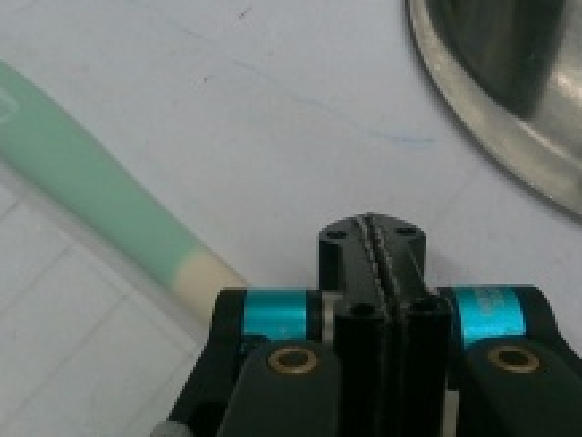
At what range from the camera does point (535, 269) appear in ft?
0.340

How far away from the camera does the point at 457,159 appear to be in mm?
118

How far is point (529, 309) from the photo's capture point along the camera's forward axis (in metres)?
0.078

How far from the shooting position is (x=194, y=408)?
0.233ft

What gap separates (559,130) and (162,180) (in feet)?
0.270

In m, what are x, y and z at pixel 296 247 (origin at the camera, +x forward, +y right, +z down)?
(0.114, 0.001, 0.006)

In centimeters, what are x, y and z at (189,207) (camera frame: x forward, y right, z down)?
(12.3, -2.1, -0.2)

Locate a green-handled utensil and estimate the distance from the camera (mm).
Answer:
[60,172], 133 mm

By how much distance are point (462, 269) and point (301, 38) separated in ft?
0.227

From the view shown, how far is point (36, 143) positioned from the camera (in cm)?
13.8

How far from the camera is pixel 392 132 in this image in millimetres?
124

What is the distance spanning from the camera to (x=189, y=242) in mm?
118

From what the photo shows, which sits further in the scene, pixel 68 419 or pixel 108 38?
pixel 108 38

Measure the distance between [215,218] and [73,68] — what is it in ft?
0.203

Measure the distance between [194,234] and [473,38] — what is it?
7.5 centimetres

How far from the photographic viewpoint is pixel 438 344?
7.3cm

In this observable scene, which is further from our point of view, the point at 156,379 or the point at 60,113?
the point at 60,113

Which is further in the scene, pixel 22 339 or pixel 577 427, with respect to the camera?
pixel 22 339
